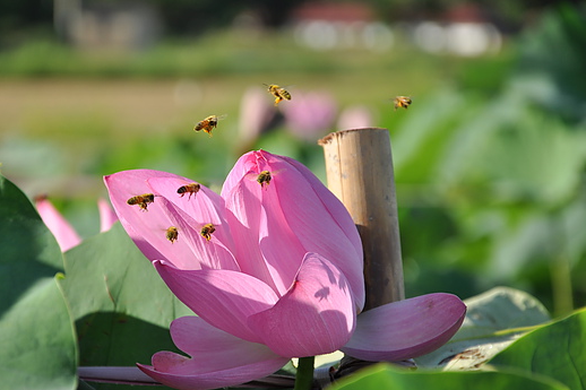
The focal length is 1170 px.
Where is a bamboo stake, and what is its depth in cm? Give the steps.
Position in the image: (368, 205)
Opposite edges: (352, 130), (390, 300)
Apparent size = √((390 − 352)² + (300 − 130)²) = 174 px
True size ≈ 9.3 cm
Distance = focal length × true size ÷ apparent size = 1170 × 9.3 ÷ 174 = 62.5 cm
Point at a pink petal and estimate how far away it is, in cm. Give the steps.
Position in the image: (316, 218)
Opposite edges: (268, 154), (363, 305)
Apparent size = √((363 − 268)² + (305 − 154)²) = 178 px
True size ≈ 8.7 cm
Distance = focal length × true size ÷ apparent size = 1170 × 8.7 ÷ 178 = 57.2 cm
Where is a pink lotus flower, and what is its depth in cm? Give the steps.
Position in the image: (265, 273)
Opposite edges: (115, 211), (441, 344)
Apparent size = √((441 − 115)² + (344 − 211)²) = 352 px
True size ≈ 17.2 cm
Distance = focal length × true size ÷ apparent size = 1170 × 17.2 ÷ 352 = 57.2 cm
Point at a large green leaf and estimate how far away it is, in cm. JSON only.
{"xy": [122, 318], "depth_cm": 66.0}
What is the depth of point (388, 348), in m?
0.58
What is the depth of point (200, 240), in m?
0.57
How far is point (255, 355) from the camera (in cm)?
57.6
